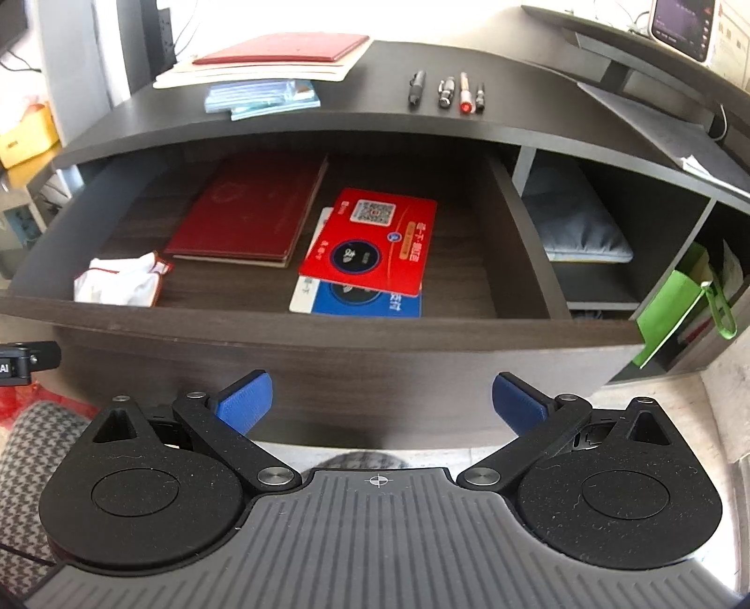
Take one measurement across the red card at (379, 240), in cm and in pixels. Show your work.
Physical size: about 11.9 cm
Edges: (322, 229), (427, 250)
Size in the image = sqrt((427 - 322)^2 + (250 - 229)^2) = 107 px
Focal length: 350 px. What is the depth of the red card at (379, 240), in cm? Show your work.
Depth = focal length * physical size / size in the image = 350 * 11.9 / 107 = 38.9 cm
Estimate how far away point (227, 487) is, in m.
0.05
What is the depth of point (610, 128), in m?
0.33
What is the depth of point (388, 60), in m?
0.42
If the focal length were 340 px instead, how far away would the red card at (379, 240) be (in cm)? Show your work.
Depth = focal length * physical size / size in the image = 340 * 11.9 / 107 = 37.8 cm
